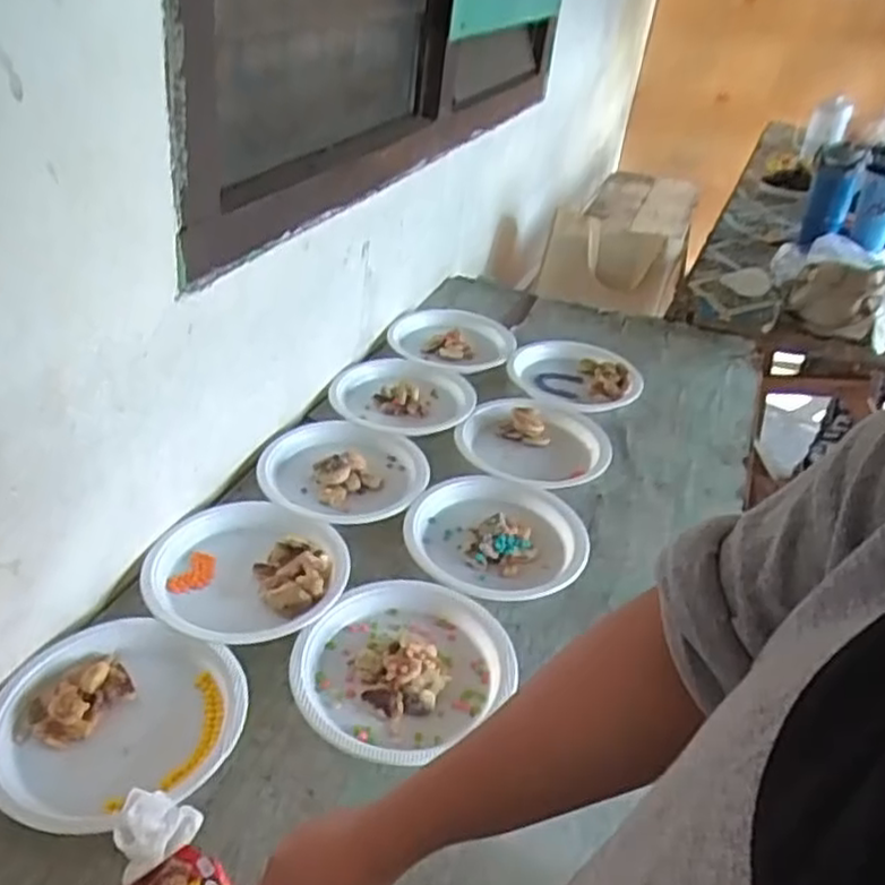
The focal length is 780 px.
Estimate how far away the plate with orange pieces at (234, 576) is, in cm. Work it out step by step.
Edge pixels: (139, 574), (349, 572)
Real size ~ 22.0 cm
Apparent size = sqrt((349 - 139)**2 + (574 - 572)**2) = 210 px
Depth = focal length * real size / apparent size = 780 * 22.0 / 210 = 81.7 cm
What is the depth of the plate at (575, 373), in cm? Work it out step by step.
Edge pixels: (512, 354), (641, 393)
Real size ~ 21.5 cm
Apparent size = sqrt((641 - 512)**2 + (393 - 354)**2) = 135 px
Depth = focal length * real size / apparent size = 780 * 21.5 / 135 = 124.2 cm
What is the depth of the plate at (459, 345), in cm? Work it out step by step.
Edge pixels: (393, 322), (511, 354)
Real size ~ 20.4 cm
Apparent size = sqrt((511 - 393)**2 + (354 - 322)**2) = 122 px
Depth = focal length * real size / apparent size = 780 * 20.4 / 122 = 130.4 cm
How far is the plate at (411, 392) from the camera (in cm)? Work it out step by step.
Edge pixels: (334, 379), (470, 415)
Real size ~ 20.5 cm
Apparent size = sqrt((470 - 334)**2 + (415 - 379)**2) = 141 px
Depth = focal length * real size / apparent size = 780 * 20.5 / 141 = 113.4 cm
